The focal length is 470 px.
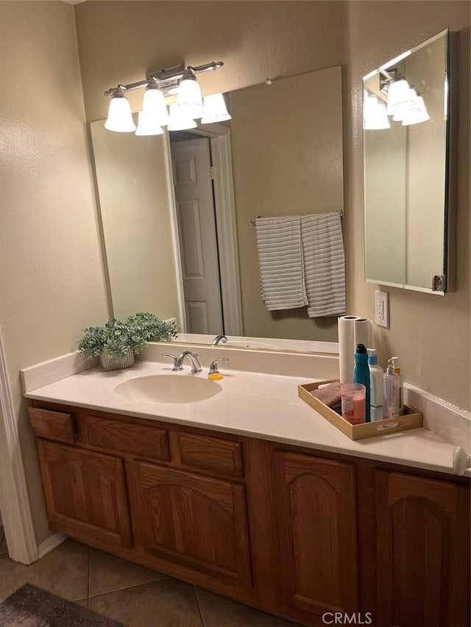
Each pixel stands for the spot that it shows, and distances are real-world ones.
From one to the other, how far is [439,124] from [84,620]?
6.91 feet

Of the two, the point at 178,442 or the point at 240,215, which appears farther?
the point at 240,215

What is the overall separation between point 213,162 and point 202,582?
5.60ft

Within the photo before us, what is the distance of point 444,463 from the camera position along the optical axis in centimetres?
124

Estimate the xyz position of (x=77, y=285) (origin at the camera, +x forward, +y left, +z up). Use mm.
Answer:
(2316, 779, 138)

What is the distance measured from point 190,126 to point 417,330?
4.29 feet

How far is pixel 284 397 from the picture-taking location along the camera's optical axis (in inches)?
70.3

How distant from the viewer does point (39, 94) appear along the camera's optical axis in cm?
210

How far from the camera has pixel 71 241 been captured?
228 centimetres

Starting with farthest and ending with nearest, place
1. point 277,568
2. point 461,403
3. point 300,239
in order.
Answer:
1. point 300,239
2. point 277,568
3. point 461,403

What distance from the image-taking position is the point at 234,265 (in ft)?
6.87

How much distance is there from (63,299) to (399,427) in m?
1.61

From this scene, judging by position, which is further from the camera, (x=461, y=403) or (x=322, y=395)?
(x=322, y=395)

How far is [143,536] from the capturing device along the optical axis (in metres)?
1.91

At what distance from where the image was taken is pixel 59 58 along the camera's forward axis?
2.20 metres

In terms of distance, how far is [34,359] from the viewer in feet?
6.93

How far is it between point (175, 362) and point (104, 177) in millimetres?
1016

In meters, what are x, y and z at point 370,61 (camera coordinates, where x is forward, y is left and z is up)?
(1.55, -0.45, 0.83)

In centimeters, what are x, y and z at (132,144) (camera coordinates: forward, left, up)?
(231, 51, 83)

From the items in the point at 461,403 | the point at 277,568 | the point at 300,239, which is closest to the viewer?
the point at 461,403

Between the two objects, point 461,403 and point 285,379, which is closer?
point 461,403

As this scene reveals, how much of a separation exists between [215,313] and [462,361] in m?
1.18

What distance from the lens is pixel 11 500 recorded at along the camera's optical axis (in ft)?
6.86
